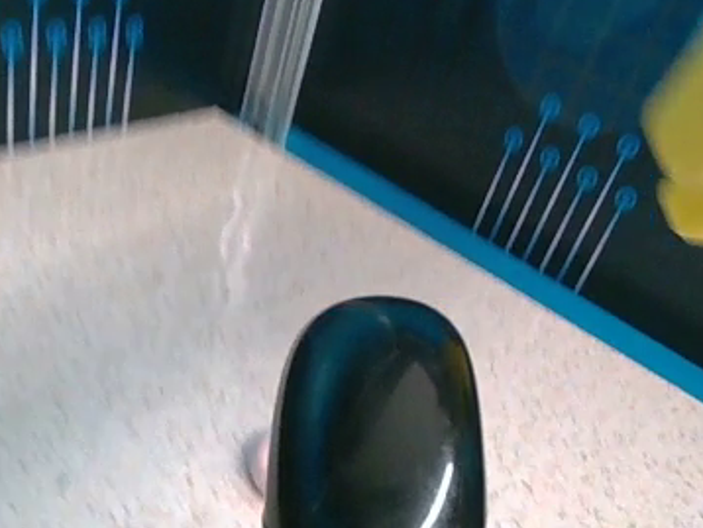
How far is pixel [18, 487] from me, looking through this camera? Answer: 34.5 centimetres
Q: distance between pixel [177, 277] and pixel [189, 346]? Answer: 7.2 centimetres
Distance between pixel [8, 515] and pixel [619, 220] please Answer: 50.8 centimetres
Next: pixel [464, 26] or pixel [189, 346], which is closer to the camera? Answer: pixel [189, 346]
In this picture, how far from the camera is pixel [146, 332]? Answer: 46.2 centimetres
